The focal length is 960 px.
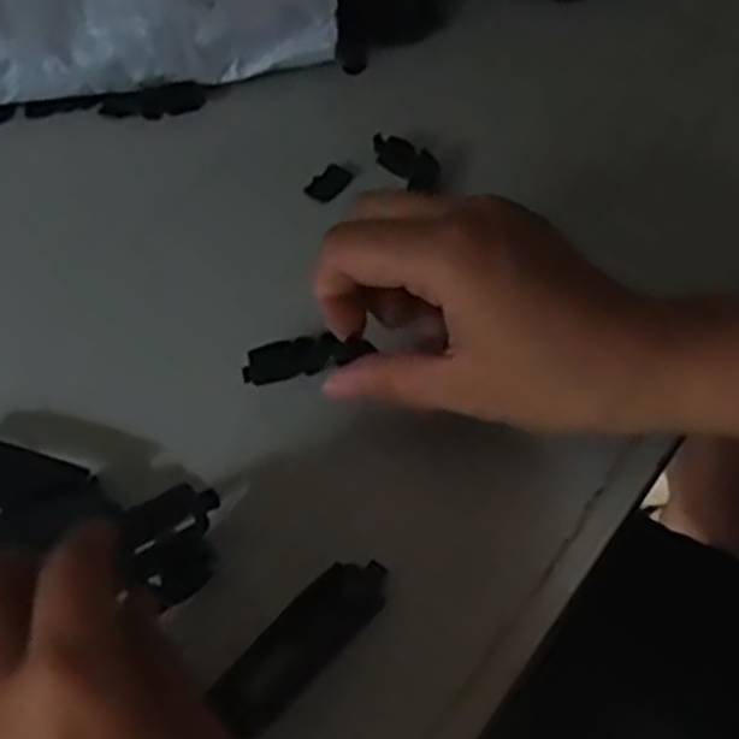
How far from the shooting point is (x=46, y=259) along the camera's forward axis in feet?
1.396

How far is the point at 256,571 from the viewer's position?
320 millimetres

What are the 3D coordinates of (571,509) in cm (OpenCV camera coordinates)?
(6.9, 4.8, 32.9)

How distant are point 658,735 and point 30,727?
314 mm

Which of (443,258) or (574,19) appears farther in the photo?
(574,19)

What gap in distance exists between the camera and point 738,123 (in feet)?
1.511

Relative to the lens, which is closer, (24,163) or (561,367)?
(561,367)

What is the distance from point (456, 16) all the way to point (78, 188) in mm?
210

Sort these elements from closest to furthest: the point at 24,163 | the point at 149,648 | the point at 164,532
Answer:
the point at 149,648 < the point at 164,532 < the point at 24,163

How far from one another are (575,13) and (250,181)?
196mm

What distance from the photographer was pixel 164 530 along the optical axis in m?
0.327

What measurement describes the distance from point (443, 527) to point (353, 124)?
206 mm

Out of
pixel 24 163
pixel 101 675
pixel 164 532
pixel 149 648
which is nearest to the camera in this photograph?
pixel 101 675

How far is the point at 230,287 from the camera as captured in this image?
0.415 m

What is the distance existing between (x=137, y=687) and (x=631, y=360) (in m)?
0.166

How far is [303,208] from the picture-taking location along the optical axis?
0.427 m

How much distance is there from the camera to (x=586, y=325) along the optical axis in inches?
11.34

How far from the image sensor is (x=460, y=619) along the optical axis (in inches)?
12.28

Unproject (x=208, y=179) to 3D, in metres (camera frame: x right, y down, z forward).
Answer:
(-0.074, -0.087, 0.442)

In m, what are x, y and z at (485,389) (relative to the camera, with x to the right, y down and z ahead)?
(0.036, 0.006, 0.300)

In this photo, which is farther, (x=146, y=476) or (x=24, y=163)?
(x=24, y=163)

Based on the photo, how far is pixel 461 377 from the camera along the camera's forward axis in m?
0.301

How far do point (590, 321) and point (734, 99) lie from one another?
23.8 centimetres
